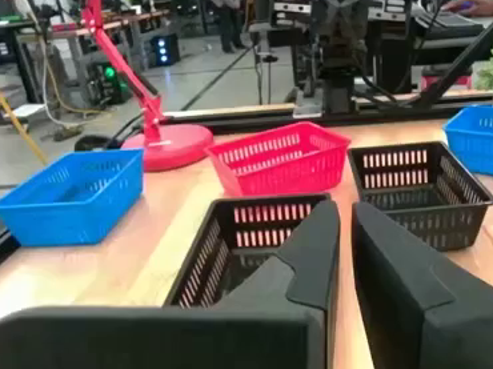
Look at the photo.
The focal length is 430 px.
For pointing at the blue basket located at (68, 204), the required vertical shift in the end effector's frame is down.
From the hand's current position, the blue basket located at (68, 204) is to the left.
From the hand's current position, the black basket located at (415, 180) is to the right.
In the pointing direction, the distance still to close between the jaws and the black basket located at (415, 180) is 35.9 cm.
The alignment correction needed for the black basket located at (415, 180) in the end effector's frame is 11.9 cm right and 14.9 cm down.
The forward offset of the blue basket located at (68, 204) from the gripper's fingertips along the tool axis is 29.1 cm.
